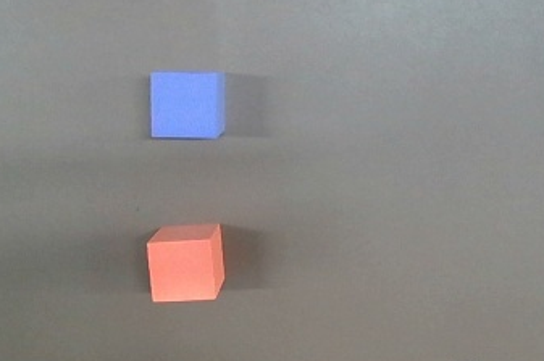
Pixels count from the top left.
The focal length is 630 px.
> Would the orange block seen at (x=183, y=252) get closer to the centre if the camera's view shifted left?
Yes.
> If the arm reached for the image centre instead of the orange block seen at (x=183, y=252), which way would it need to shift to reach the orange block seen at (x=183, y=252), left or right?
Left.
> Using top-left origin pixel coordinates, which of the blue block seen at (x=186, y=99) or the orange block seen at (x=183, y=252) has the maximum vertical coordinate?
The orange block.
